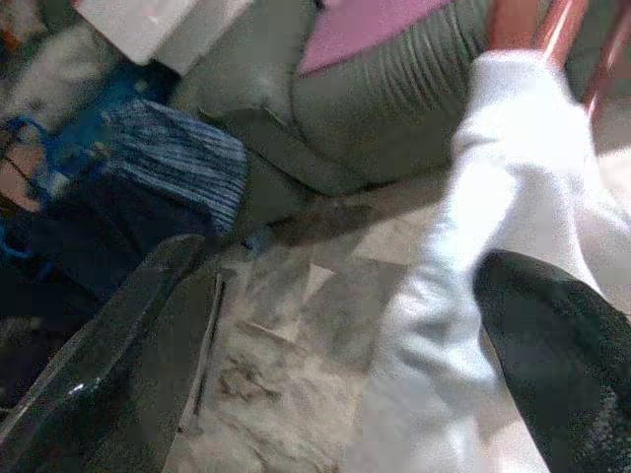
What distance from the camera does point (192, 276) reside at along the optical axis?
0.08 metres

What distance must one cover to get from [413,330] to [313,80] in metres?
0.86

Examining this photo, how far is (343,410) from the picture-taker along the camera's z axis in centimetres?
91.4

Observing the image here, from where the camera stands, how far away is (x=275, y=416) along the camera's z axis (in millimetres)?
1024

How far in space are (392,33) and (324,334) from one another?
2.387ft

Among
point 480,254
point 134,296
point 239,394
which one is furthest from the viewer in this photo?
point 239,394

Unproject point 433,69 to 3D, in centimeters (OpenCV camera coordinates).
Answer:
(22.5, -32.2, 77.2)

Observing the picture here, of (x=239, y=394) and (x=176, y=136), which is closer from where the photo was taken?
(x=176, y=136)

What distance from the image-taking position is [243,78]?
2.952 ft

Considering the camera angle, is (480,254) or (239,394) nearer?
(480,254)

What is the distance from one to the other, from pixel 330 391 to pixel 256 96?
714mm

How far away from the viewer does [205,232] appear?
0.89 metres

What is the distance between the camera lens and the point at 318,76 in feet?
2.87

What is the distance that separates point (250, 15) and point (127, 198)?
58.3 centimetres

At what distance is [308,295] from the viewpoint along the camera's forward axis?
1146 millimetres

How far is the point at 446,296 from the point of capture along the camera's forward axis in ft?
0.32

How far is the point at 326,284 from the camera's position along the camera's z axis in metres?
1.12

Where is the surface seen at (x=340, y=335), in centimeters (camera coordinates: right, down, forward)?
(5.7, 25.8, 101.0)

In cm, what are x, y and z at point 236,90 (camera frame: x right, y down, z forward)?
(-18.7, -32.8, 90.0)

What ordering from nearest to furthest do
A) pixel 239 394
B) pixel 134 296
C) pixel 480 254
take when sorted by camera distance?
pixel 134 296
pixel 480 254
pixel 239 394

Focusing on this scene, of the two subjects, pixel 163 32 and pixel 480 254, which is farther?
pixel 163 32

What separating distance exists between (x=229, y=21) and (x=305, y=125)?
40.2cm

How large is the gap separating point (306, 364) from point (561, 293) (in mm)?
1023
